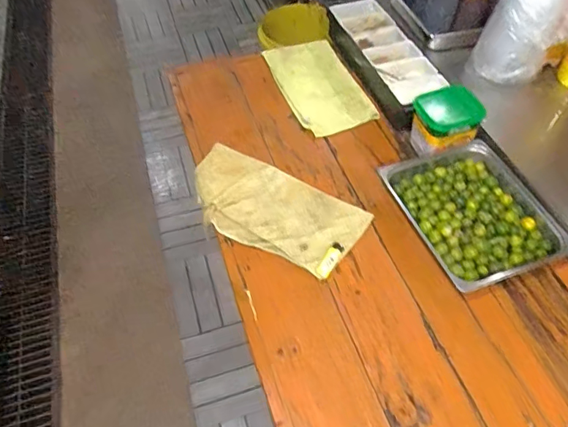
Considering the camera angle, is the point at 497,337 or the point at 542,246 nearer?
the point at 497,337

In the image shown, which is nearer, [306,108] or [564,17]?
[564,17]

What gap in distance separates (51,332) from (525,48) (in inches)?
68.13

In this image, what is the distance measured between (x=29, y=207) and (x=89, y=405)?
98.1 cm

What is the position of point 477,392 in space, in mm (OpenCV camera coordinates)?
(320, 296, 777)

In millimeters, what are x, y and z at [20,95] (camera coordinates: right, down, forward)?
(-1338, -599, 2459)

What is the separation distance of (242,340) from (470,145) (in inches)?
39.44

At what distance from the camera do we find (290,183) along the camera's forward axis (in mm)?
1059

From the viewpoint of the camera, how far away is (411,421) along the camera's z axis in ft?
2.444

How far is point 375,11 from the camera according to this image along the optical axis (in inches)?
52.47

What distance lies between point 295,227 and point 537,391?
516mm

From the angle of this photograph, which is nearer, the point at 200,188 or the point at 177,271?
the point at 200,188

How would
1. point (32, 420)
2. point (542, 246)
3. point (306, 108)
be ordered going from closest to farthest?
1. point (542, 246)
2. point (306, 108)
3. point (32, 420)

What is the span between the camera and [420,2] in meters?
1.371

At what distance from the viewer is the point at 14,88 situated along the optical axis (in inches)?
97.13

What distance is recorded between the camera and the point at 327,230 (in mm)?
955

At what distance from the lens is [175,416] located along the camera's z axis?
151.0 cm

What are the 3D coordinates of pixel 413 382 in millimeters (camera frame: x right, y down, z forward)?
(215, 281, 785)

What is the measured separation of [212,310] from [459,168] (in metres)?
1.044

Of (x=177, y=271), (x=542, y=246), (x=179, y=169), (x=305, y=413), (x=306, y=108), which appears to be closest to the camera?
(x=305, y=413)

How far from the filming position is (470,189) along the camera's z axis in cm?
102.6

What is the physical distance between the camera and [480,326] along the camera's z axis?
0.835 meters

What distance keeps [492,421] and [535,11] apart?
84.3 cm
